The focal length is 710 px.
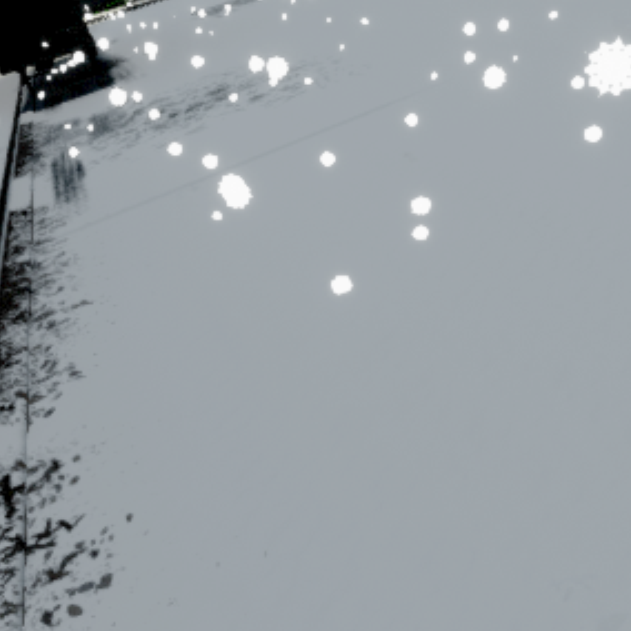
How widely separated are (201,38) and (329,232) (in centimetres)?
2139

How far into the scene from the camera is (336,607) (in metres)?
3.40

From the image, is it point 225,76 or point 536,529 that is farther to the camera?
point 225,76

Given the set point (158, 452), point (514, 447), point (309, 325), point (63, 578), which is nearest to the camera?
point (514, 447)

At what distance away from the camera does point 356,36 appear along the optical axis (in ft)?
55.8

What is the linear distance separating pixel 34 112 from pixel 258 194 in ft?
50.4

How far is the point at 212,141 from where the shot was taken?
12.2 meters

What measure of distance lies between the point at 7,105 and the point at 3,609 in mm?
21296

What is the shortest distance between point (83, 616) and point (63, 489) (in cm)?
121

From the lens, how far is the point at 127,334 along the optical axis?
6761 mm

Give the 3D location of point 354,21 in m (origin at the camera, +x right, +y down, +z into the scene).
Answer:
(1.14, -8.11, 19.28)

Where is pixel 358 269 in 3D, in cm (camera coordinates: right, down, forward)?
(42, -42, 636)

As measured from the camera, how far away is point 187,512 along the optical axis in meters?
4.36

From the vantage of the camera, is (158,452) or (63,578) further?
(158,452)

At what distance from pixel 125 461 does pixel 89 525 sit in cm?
57

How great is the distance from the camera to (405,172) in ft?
26.5

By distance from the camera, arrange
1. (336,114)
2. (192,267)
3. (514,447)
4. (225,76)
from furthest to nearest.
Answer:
(225,76)
(336,114)
(192,267)
(514,447)

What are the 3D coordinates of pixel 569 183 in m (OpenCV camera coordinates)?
(2.43, -1.26, 6.46)

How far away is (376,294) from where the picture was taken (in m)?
5.86

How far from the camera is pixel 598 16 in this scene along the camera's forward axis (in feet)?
38.1

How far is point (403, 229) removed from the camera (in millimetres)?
6751

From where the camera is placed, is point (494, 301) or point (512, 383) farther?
point (494, 301)

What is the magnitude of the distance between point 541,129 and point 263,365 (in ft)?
15.0
